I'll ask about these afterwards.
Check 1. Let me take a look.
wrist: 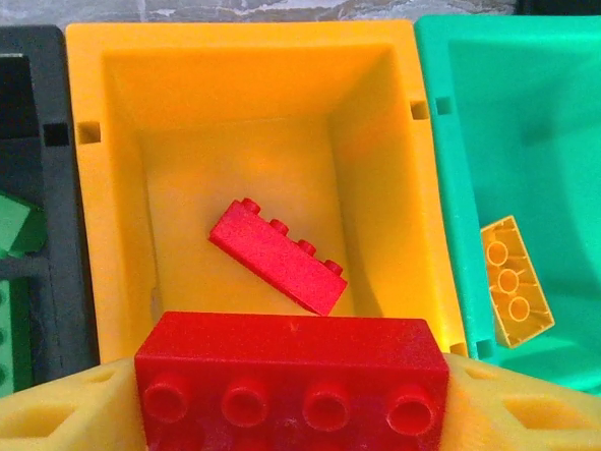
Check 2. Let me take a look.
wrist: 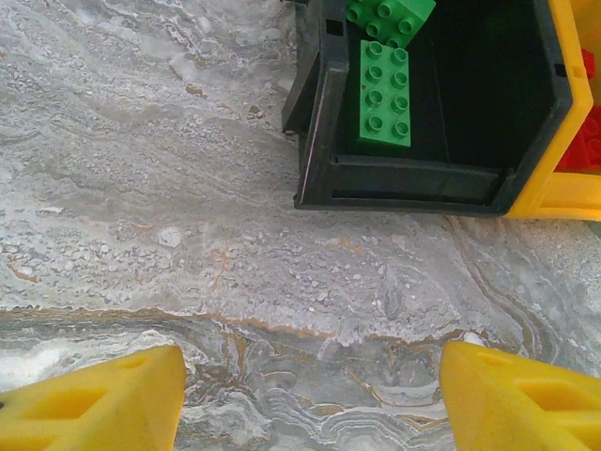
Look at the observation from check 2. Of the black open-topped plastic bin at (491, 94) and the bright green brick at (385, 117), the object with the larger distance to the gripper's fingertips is the black open-topped plastic bin.
